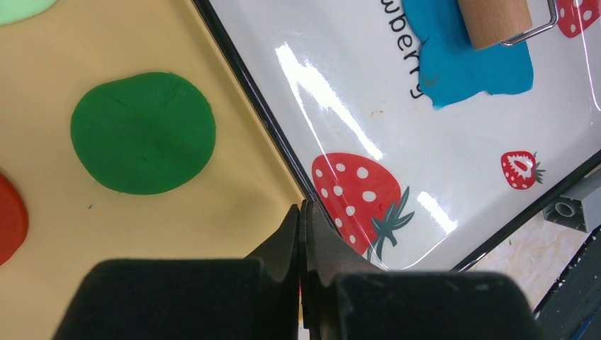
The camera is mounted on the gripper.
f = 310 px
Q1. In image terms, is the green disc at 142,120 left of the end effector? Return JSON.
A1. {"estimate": true}

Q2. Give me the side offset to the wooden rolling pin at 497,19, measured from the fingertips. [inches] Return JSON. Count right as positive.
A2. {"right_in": 4.3}

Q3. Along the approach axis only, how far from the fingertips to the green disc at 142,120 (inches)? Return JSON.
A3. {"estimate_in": 1.2}

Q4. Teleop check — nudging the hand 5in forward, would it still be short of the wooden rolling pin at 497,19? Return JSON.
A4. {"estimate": false}

